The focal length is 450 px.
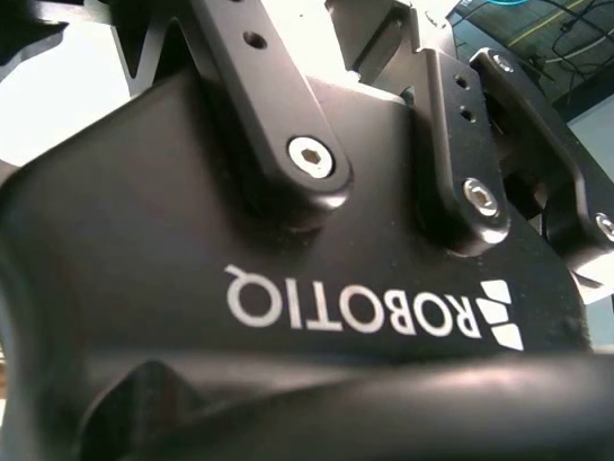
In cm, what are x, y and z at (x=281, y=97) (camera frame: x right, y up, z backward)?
(-0.4, 2.1, -6.9)

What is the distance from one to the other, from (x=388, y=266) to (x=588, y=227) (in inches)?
2.04

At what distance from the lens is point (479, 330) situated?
0.234 feet

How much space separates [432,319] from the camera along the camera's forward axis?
0.224 ft

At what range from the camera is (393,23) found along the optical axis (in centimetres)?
11.8

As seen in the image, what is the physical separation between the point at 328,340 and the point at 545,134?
81 mm

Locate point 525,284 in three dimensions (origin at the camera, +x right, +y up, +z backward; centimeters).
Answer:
(3.9, -1.0, -8.2)

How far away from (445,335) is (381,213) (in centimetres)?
2.1

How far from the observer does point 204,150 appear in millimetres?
67

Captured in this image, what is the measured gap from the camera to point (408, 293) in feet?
0.225

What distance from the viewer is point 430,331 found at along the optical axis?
0.220 feet

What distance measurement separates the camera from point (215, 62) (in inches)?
2.72

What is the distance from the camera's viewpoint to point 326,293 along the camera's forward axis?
0.062m

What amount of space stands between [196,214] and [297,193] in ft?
0.046

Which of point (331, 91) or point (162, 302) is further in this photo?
point (331, 91)

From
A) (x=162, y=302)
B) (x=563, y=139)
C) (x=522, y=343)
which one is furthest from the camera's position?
(x=563, y=139)

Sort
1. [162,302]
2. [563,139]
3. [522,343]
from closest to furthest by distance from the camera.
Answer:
[162,302] → [522,343] → [563,139]

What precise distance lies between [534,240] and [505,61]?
0.055m

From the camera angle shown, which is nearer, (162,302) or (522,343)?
(162,302)

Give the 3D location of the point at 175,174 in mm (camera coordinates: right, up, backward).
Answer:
(-19, 8, -62)

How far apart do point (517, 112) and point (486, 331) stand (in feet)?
0.212

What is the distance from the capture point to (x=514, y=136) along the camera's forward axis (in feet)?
0.370

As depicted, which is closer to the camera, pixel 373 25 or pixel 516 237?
pixel 516 237
